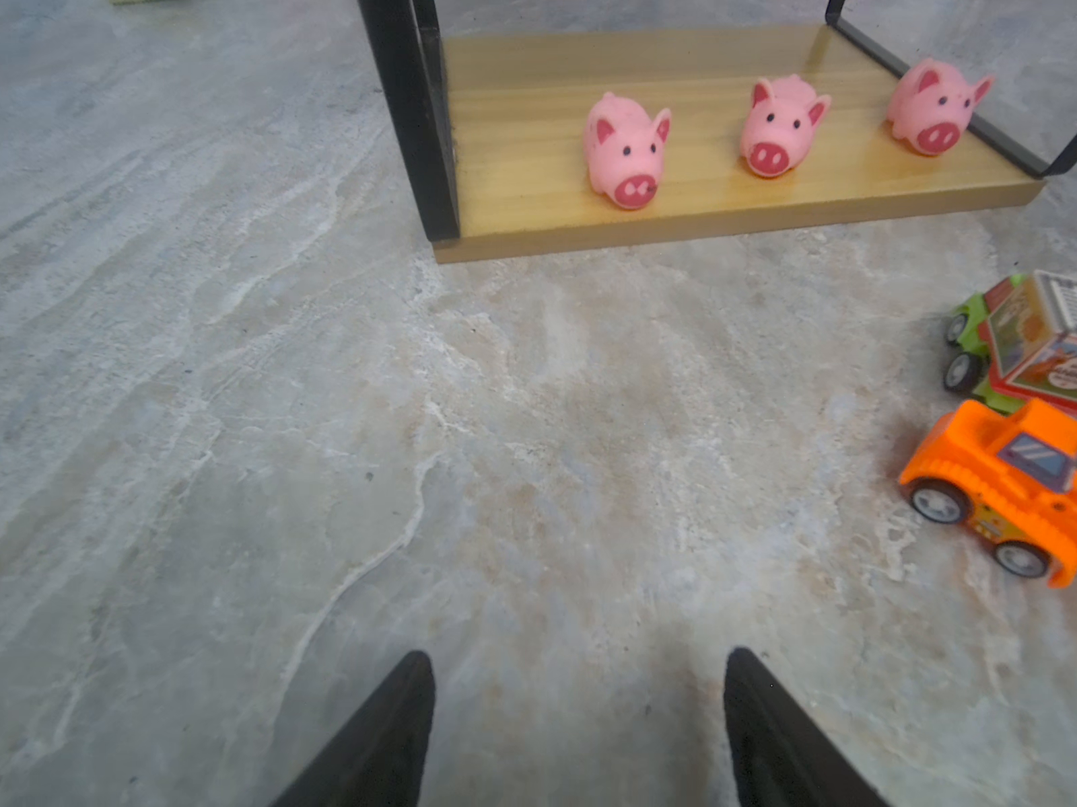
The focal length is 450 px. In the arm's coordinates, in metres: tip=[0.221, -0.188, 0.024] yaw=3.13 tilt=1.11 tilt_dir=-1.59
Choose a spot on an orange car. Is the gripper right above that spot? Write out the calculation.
Orange car: at (991, 472)
Spot straight below the gripper: (574, 687)
Gap right in the picture ≈ 0.109 m
Gap up in the picture ≈ 0.042 m
Picture right, in the arm's axes = (cos(yaw), sin(yaw)) = (cos(3.13), sin(3.13)) = (-1.000, 0.012)
Picture up, in the arm's axes = (-sin(yaw), cos(yaw)) = (-0.012, -1.000)
Move = gap right × picture right + gap up × picture up = 0.109 × (-1.000, 0.012) + 0.042 × (-0.012, -1.000) = (-0.110, -0.041) m
New position = tip + move = (0.221, -0.188) + (-0.110, -0.041) = (0.111, -0.229) m
Length of the move = √((-0.110)² + (-0.041)²) = 0.117 m
Lined up (within 0.02 m)? 0.117 ≥ 0.02, so no
